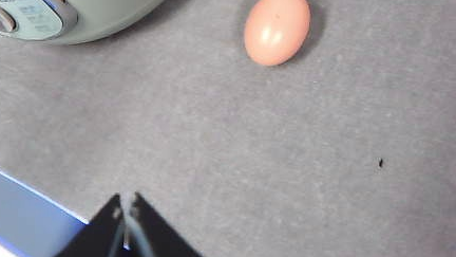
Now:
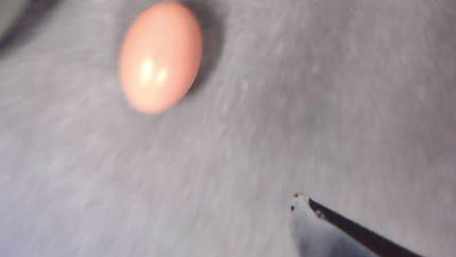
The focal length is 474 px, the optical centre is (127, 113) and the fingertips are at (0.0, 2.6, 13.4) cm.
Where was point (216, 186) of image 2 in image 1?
[309, 130]
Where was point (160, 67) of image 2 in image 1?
[276, 31]
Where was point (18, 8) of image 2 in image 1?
out of view
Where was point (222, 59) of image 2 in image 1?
[322, 39]
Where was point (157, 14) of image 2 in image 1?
out of view
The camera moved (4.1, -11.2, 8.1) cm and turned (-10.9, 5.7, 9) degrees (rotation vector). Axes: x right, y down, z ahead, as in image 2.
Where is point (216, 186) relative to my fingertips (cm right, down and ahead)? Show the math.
Same point in image 1: (309, 130)
Lens distortion: small
With the camera's turn undone = (309, 130) rotated by (10.9, -5.7, -9) degrees = (253, 16)
Disparity in y = 16 - 186 = -170 px
Pixels from centre = 16 - 113 = -97 px
Depth = (focal length * move down - pixels from centre * move ahead) / disparity = (474 * (-11.2) - (-97) * 8.1) / (-170) = (-5308.8 - (-785.7)) / (-170) = -4523.1 / (-170) = 26.6 cm
Right of the camera = (x - centre x) * depth / focal length = (216 - 127) * 26.6 / 474 = 5.0 cm
Down from the camera = (y - centre y) * depth / focal length = (186 - 113) * 26.6 / 474 = 4.1 cm
From the fingertips = (right, down, depth) - fingertips = (5.0, 4.1, 26.6) - (0.0, 2.6, 13.4) = (5.0, 1.5, 13.2) cm
Would the fingertips close on that exact spot? no
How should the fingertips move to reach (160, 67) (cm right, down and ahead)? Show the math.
Same point in image 1: (276, 31)
Lens distortion: small
With the camera's turn undone = (276, 31) rotated by (10.9, -5.7, -9) degrees = (210, -82)
Disparity in y = -82 - 67 = -149 px
Pixels from centre = -82 - 113 = -195 px
Depth = (focal length * move down - pixels from centre * move ahead) / disparity = (474 * (-11.2) - (-195) * 8.1) / (-149) = (-5308.8 - (-1579.5)) / (-149) = -3729.3 / (-149) = 25.0 cm
Right of the camera = (x - centre x) * depth / focal length = (160 - 127) * 25.0 / 474 = 1.7 cm
Down from the camera = (y - centre y) * depth / focal length = (67 - 113) * 25.0 / 474 = -2.4 cm
From the fingertips = (right, down, depth) - fingertips = (1.7, -2.4, 25.0) - (0.0, 2.6, 13.4) = (1.7, -5.0, 11.6) cm
Would the fingertips close on that exact spot? no
